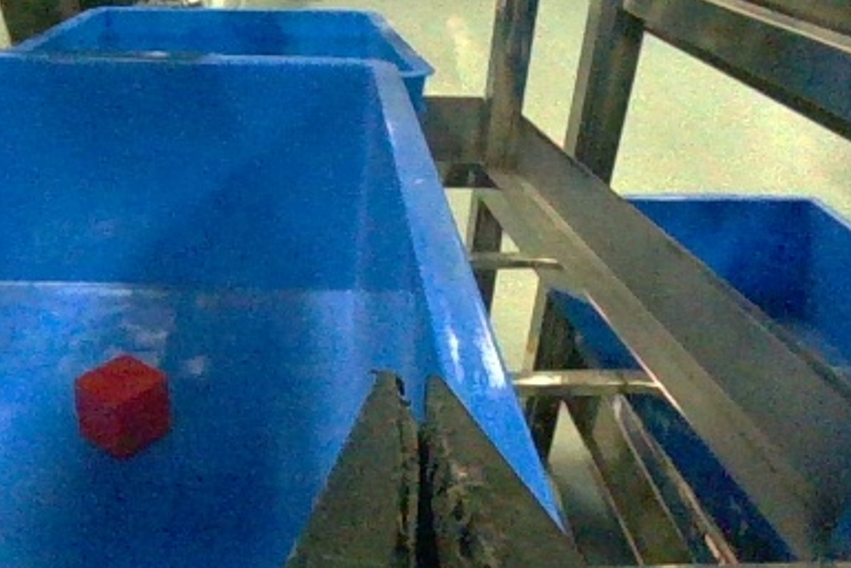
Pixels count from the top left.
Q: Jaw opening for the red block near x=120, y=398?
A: Around 4.9cm, I'd say.
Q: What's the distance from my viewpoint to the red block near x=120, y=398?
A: I'd say 45.6cm.
